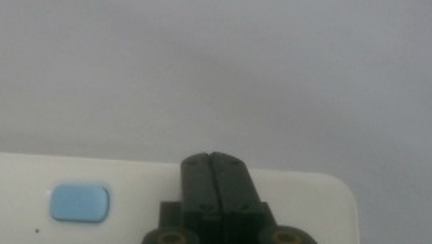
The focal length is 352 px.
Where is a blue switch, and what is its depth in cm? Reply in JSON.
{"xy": [81, 202], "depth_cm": 11.1}
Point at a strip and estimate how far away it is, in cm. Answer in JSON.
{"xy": [1, 176], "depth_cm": 11.3}
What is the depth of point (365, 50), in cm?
17.2
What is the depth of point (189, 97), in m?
0.158
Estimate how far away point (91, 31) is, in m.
0.163
